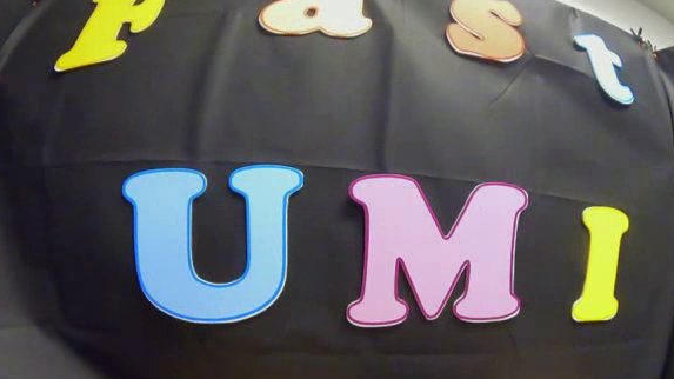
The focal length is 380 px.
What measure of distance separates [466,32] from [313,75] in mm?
368

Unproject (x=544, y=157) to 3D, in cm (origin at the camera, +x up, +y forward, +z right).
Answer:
(9.9, 70.3, 42.2)

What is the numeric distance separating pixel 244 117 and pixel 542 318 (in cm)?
73.3

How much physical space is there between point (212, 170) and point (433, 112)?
0.422 metres

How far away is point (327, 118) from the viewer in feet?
2.246

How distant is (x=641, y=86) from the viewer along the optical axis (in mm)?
809

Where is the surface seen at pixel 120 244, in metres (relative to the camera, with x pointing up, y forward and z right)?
(-0.087, 0.612, -0.403)

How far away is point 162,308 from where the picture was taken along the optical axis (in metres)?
0.597

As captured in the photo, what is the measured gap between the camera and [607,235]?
675 millimetres

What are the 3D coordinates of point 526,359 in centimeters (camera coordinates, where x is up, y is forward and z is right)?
(-38.2, 62.6, 39.1)

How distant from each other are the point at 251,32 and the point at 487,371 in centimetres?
92.7

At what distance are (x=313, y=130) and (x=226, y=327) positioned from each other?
42.9 centimetres

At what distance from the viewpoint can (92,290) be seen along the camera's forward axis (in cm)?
59.6

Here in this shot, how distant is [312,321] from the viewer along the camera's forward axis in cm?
61.9

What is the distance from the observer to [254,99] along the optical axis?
2.236ft

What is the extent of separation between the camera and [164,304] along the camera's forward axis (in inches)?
23.59

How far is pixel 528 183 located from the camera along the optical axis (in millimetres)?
686

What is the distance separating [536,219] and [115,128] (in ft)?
2.795
